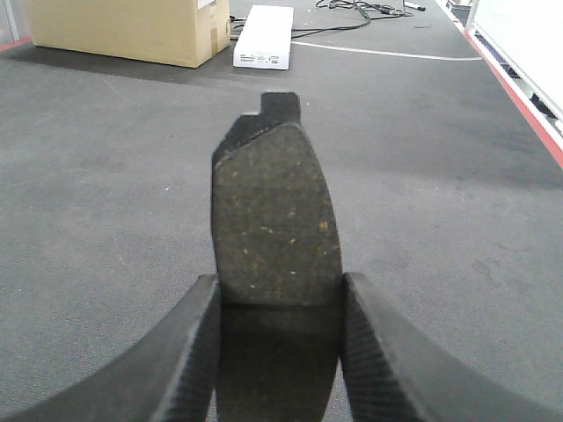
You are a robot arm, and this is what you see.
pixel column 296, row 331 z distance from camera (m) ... 0.120
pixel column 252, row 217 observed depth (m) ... 0.116
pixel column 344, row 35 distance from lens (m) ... 1.445
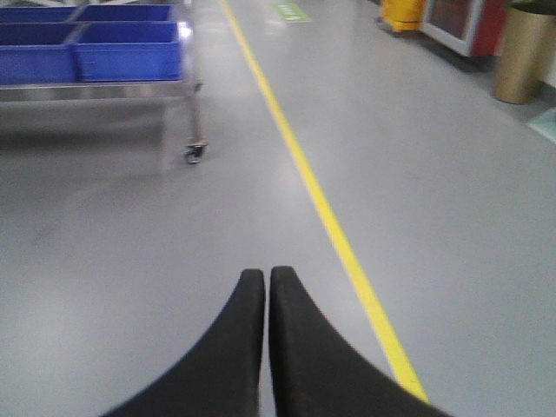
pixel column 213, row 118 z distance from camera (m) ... 2.363
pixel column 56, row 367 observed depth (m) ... 1.154
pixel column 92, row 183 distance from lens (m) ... 1.842
